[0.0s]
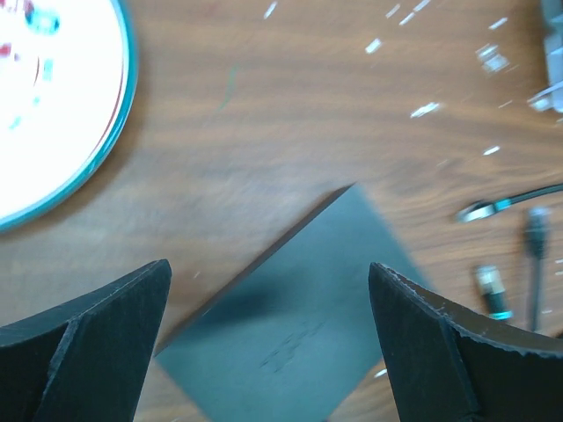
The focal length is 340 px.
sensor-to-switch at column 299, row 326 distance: 207 millimeters
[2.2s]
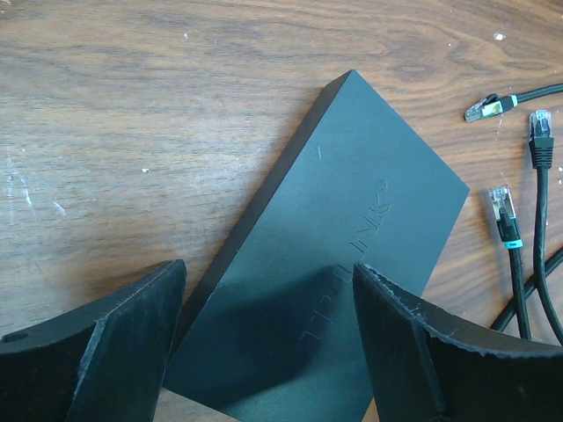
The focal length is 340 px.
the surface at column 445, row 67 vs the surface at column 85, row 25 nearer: the surface at column 85, row 25
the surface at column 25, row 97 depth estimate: 129 millimeters
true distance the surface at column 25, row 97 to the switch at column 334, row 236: 136 millimeters
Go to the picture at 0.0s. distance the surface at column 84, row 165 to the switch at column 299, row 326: 152 millimeters
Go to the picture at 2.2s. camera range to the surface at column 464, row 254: 229 millimeters
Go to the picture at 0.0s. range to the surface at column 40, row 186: 180 millimeters
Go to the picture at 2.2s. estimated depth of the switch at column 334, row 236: 156 millimeters
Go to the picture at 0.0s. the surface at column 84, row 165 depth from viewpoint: 183 millimeters
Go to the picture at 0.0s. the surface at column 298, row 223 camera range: 237 millimeters
